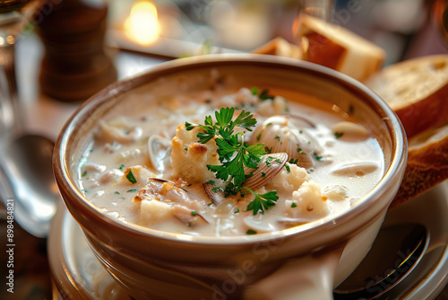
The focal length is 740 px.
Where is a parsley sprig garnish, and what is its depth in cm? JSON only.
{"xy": [235, 154], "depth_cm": 30.5}
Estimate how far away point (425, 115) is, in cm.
35.1
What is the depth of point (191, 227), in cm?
27.0
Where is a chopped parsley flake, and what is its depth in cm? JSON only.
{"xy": [262, 201], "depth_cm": 27.5}
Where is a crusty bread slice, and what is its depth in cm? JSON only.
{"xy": [338, 48], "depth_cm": 40.5}
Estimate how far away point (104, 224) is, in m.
0.258
